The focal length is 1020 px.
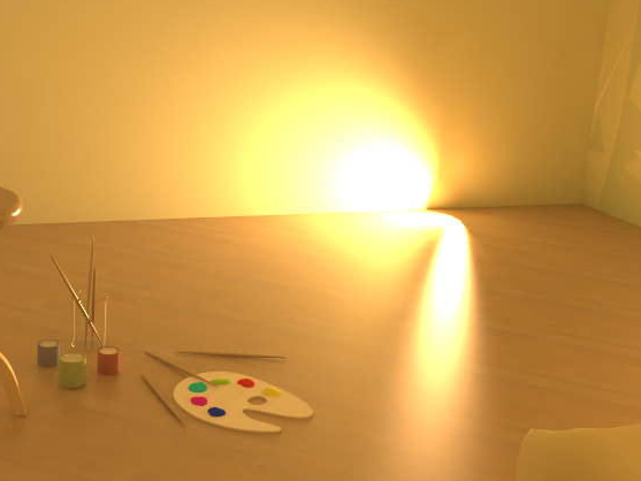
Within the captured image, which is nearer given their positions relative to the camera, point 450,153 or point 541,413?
point 541,413

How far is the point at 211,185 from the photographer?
14.3 ft

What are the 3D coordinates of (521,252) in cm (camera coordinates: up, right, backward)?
(-5, 82, -426)

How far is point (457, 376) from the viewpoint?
296 centimetres

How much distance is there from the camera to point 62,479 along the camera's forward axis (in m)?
2.22

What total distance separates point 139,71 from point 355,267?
1184mm

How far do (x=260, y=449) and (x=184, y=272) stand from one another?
51.9 inches

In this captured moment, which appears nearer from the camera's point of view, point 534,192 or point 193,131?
point 193,131

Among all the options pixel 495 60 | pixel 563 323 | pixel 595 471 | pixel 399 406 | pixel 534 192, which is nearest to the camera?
pixel 595 471

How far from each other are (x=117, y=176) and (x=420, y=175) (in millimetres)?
1436

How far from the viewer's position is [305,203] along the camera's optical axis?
457cm

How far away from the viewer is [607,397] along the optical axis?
115 inches

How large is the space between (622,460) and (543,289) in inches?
87.6

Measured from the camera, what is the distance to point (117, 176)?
4174 millimetres

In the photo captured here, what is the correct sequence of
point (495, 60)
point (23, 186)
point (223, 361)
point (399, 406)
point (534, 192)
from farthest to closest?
point (534, 192)
point (495, 60)
point (23, 186)
point (223, 361)
point (399, 406)

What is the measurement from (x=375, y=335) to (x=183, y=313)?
0.61 m

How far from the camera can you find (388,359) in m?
3.04

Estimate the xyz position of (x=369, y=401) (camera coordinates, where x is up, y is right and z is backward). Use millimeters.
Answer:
(-425, 129, -2755)

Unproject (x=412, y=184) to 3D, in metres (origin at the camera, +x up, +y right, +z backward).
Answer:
(0.26, 0.42, -4.78)

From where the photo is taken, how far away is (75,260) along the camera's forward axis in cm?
367

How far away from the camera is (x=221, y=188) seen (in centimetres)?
438

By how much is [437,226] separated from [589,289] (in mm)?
879

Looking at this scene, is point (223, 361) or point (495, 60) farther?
point (495, 60)
